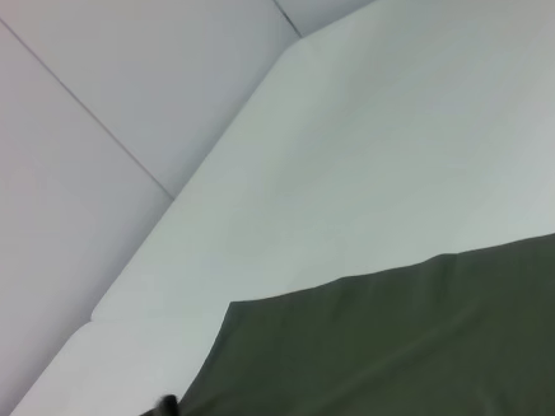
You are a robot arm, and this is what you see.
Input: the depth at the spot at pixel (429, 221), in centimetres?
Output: About 61.6 cm.
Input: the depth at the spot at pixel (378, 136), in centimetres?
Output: About 80.8 cm.
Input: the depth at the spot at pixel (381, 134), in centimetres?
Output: About 80.8 cm.
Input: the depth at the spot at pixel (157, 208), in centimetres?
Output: About 112.2 cm.
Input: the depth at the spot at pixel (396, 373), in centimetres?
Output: About 50.4 cm.
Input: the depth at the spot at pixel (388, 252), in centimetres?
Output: About 62.3 cm.
